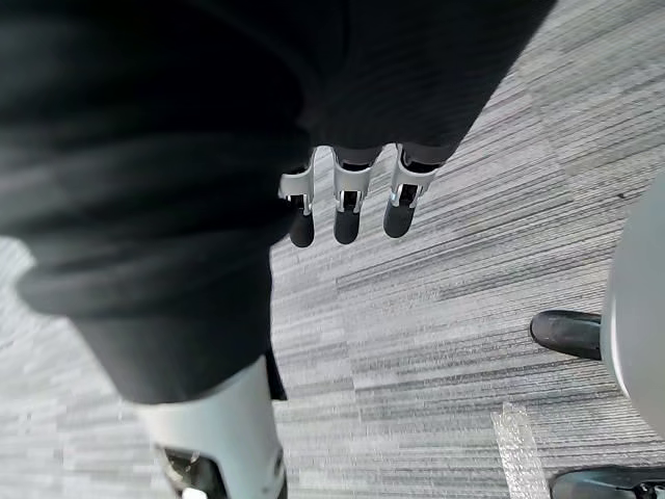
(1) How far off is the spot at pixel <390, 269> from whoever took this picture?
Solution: About 652 mm.
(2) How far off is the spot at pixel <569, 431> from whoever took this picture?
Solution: About 469 mm.
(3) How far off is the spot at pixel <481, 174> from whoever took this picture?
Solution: About 587 mm.
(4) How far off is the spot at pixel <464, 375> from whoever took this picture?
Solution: About 555 mm.
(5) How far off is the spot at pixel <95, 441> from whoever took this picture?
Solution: About 1232 mm.
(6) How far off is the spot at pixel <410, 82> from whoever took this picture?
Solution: About 67 mm.
